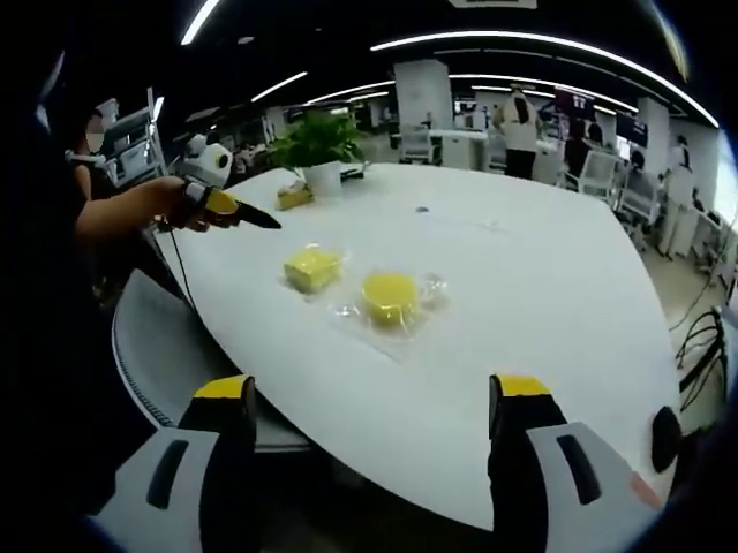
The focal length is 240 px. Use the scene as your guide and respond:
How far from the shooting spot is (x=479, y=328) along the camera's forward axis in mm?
313

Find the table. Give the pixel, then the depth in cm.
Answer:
(542, 277), 37.4 cm

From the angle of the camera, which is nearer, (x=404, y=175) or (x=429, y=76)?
(x=404, y=175)

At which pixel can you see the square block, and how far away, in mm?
[311,269], 417 mm

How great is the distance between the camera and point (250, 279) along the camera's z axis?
1.613 feet

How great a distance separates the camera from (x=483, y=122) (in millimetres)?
4088

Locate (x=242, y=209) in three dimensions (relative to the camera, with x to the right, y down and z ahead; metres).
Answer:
(-0.185, -0.092, 0.310)

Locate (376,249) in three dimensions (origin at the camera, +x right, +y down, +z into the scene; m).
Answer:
(0.012, -0.050, 0.523)

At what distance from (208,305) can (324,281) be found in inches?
10.58

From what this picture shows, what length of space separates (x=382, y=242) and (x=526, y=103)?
255.8 centimetres

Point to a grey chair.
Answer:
(162, 346)

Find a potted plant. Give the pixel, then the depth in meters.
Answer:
(317, 150), 0.782 meters

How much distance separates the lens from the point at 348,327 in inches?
13.81

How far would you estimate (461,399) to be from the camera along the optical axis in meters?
0.236

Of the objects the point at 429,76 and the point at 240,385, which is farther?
the point at 429,76

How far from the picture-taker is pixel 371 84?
13.920 ft

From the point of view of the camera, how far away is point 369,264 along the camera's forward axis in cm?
48.1

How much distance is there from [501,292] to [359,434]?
1.004 ft

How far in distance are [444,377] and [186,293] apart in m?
0.596

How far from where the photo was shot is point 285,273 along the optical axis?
493 mm

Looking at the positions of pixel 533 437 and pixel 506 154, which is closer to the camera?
pixel 533 437

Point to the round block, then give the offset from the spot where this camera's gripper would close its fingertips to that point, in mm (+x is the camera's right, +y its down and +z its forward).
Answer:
(389,294), offset (15, -24, 221)
